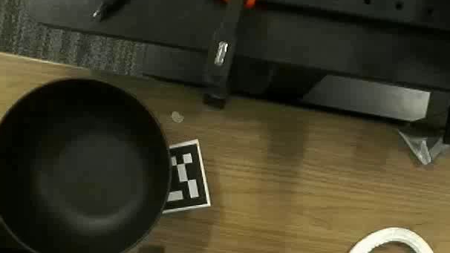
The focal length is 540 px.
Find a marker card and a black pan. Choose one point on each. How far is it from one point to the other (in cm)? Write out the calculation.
Marker card: pixel (186, 176), depth ≈ 54.9 cm
Black pan: pixel (81, 170), depth ≈ 56.6 cm
Difference in the image plane ≈ 11.0 cm
Depth difference = 56.6 - 54.9 = 1.7 cm
Total distance = √(difference in the image plane² + depth difference²) = √(11.0² + 1.7²) = 11.1 cm
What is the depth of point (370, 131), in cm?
55.1
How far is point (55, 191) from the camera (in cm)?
56.8
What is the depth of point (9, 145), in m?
0.53
